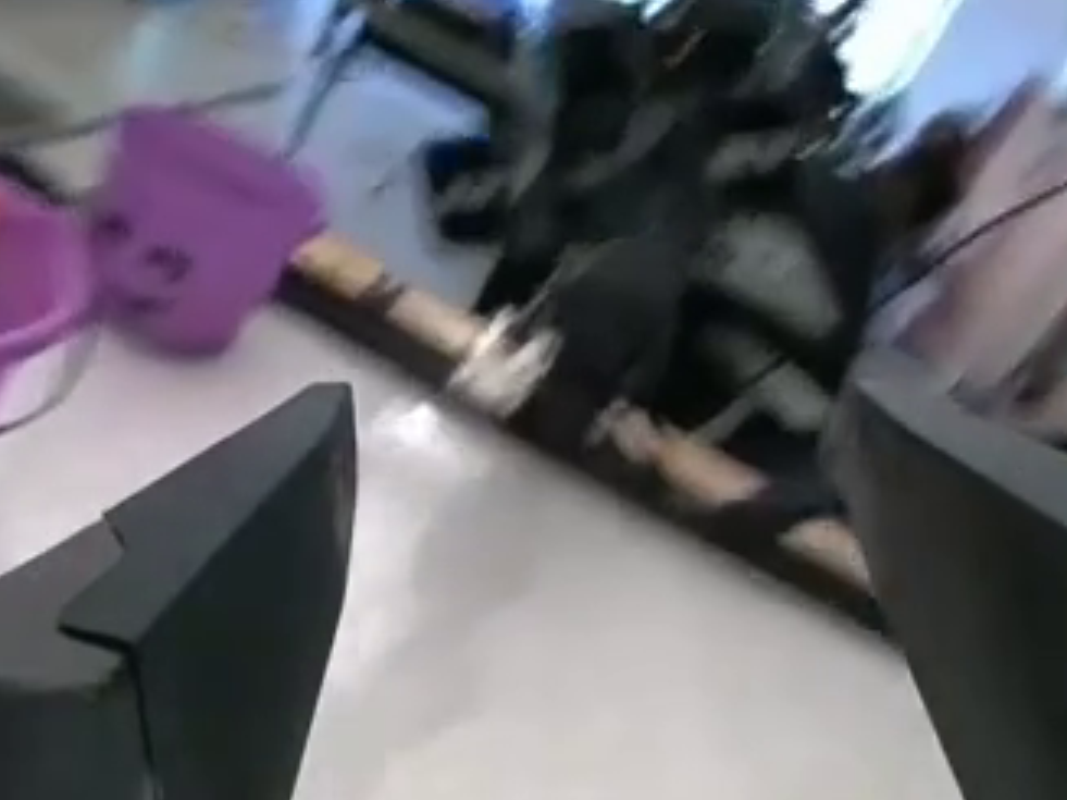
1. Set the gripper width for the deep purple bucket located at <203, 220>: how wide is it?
0.117 meters.
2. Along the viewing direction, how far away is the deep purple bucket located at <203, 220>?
0.620 meters.
